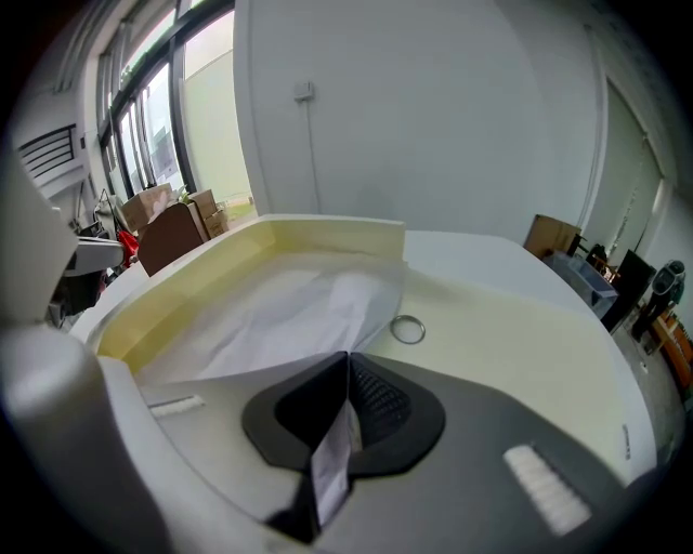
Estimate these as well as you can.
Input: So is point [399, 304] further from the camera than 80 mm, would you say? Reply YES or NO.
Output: YES.
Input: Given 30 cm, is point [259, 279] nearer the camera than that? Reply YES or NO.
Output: YES.
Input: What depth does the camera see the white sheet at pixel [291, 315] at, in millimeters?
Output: 146 mm.
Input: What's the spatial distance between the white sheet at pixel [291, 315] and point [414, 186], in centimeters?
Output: 82.3 cm.
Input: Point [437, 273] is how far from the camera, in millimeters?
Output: 190 mm.
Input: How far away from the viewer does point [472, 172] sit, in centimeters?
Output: 61.5 cm.
